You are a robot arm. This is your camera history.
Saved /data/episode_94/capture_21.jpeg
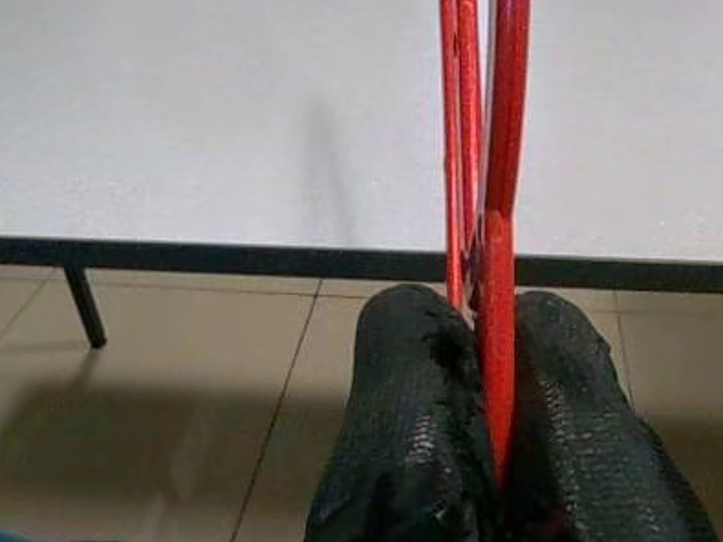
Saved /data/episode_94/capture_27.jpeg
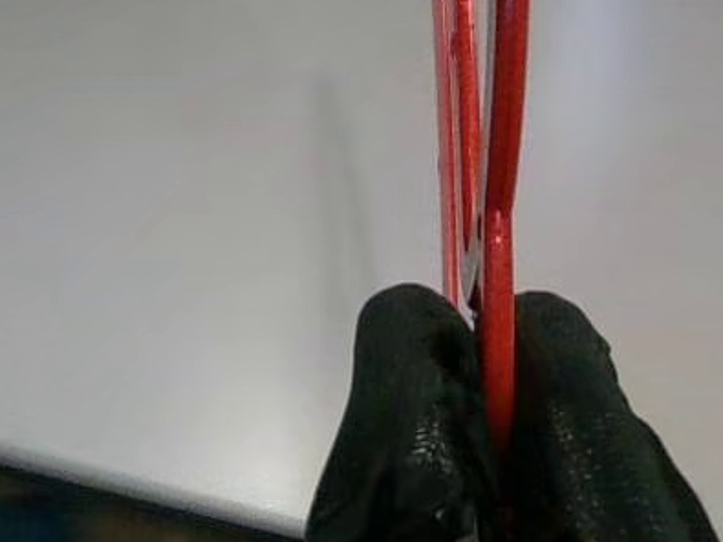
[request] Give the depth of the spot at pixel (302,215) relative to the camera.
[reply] About 28.7 centimetres
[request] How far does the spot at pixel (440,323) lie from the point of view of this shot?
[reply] About 8.1 centimetres
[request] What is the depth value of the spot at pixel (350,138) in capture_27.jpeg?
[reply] About 33.7 centimetres
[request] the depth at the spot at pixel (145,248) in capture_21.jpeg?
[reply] About 30.6 centimetres
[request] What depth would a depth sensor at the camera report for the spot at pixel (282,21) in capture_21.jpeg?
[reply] About 50.4 centimetres
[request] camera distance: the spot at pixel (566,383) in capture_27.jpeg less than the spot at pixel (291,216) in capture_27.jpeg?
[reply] Yes
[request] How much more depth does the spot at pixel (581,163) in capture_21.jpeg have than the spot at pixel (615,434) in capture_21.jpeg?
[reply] About 26.5 centimetres
